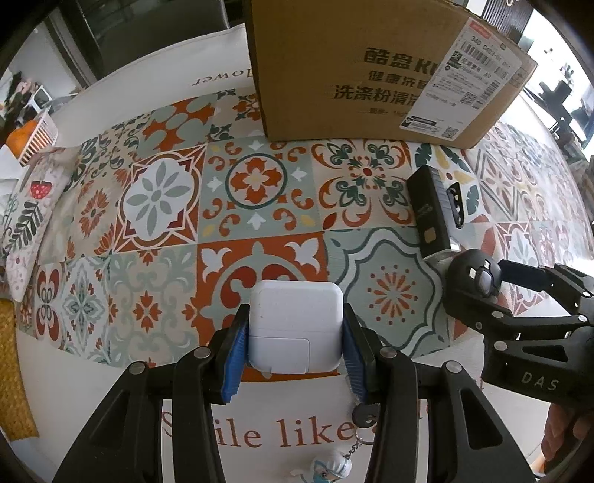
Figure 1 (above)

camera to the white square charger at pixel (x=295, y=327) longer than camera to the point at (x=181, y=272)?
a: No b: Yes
a: No
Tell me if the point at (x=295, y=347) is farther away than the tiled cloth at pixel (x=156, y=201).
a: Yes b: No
b: No
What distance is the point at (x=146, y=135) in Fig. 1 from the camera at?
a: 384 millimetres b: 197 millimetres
b: 197 millimetres
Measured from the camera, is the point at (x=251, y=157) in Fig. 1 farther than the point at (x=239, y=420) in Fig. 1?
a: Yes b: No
a: Yes
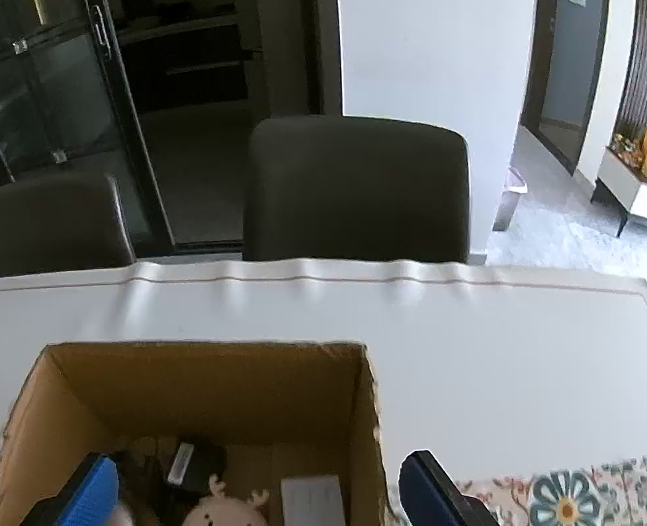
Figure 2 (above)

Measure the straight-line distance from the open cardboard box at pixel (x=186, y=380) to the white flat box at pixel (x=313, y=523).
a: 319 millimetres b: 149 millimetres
b: 149 millimetres
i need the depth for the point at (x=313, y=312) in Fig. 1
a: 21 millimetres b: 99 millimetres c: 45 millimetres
b: 99 millimetres
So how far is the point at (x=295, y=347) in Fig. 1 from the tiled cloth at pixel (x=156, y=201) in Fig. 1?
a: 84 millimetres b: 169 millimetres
b: 169 millimetres
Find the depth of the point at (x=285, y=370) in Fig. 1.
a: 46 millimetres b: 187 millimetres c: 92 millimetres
c: 92 millimetres
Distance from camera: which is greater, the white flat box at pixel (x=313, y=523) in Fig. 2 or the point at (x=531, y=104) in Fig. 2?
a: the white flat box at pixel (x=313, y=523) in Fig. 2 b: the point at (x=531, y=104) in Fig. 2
b: the point at (x=531, y=104) in Fig. 2
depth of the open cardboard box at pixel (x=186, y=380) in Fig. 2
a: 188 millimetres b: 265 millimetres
b: 265 millimetres
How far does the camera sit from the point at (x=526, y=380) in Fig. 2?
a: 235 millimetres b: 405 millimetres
b: 405 millimetres
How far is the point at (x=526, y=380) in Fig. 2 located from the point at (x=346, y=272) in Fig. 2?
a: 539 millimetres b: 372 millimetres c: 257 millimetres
c: 257 millimetres
